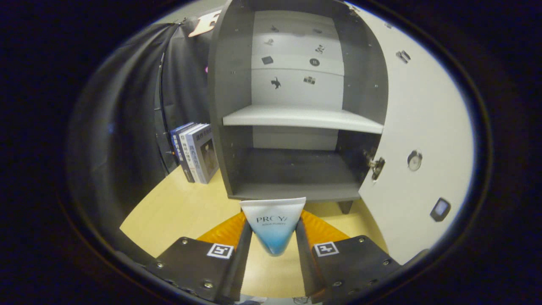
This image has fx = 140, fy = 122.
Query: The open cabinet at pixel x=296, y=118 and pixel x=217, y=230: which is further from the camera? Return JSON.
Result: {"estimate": "open cabinet at pixel x=296, y=118"}
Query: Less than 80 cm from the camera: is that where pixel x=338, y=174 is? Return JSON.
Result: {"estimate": true}
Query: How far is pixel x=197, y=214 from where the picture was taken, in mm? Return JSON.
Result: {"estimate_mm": 375}
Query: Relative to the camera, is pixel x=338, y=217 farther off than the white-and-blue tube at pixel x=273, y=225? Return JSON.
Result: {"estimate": true}
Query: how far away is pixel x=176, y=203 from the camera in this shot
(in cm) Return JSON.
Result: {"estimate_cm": 40.4}
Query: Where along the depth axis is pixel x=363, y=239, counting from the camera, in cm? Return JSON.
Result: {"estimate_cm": 6.5}
